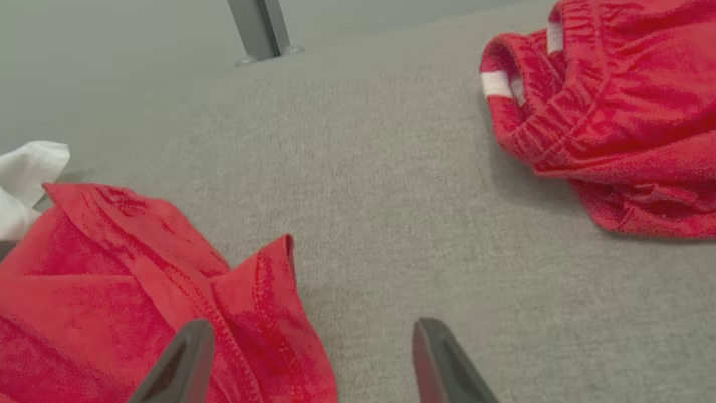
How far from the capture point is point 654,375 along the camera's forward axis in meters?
0.159

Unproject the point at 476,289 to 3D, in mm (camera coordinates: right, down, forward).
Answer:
(45, 34, 191)

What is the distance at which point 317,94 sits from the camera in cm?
33.6

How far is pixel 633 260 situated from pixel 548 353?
52 millimetres

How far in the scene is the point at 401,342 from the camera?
179 millimetres

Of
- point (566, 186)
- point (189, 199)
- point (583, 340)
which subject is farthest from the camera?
point (189, 199)

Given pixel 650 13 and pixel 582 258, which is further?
pixel 650 13

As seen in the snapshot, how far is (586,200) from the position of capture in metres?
0.214

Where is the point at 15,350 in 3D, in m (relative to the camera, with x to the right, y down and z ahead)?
(-0.134, 0.057, 0.173)

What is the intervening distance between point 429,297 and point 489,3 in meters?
0.586

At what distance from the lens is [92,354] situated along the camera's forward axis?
0.167 m

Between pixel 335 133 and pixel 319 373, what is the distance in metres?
0.160

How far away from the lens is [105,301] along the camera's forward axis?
0.182 metres

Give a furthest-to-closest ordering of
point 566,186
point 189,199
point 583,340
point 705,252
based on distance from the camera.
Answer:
1. point 189,199
2. point 566,186
3. point 705,252
4. point 583,340

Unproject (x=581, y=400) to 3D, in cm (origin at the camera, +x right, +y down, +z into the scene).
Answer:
(7.1, 6.3, 15.6)

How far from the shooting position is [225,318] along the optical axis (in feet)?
0.557

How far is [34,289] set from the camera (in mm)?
179

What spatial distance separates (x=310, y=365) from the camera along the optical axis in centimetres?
16.7

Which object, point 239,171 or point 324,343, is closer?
point 324,343

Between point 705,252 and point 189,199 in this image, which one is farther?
point 189,199

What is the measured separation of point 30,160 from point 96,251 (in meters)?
0.110

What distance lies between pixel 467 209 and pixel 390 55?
6.91 inches
